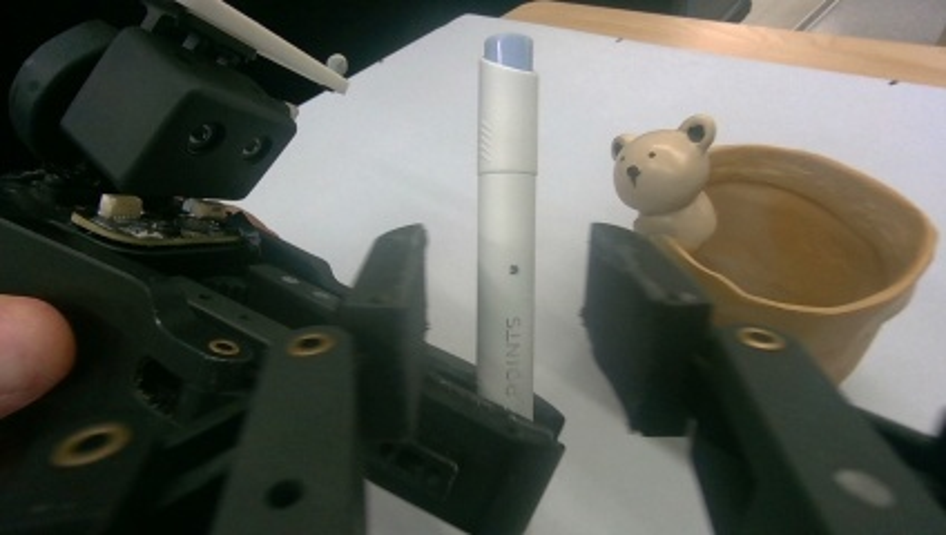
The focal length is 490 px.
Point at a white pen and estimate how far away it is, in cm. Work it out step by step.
Location: (507, 74)
Edges: (478, 226), (534, 226)
Size in pixels = 534 - 478 = 56 px
Actual size ~ 1.1 cm
Depth = focal length * actual size / size in pixels = 490 * 1.1 / 56 = 9.6 cm
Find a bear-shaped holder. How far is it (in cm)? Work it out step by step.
Location: (661, 159)
Edges: (614, 181), (706, 181)
Size in pixels = 706 - 614 = 92 px
Actual size ~ 2.6 cm
Depth = focal length * actual size / size in pixels = 490 * 2.6 / 92 = 13.8 cm
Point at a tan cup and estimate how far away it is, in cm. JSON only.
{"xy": [808, 264], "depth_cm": 17.5}
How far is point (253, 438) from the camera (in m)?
0.053
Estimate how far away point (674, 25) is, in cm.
46.6
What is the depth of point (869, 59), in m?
0.365
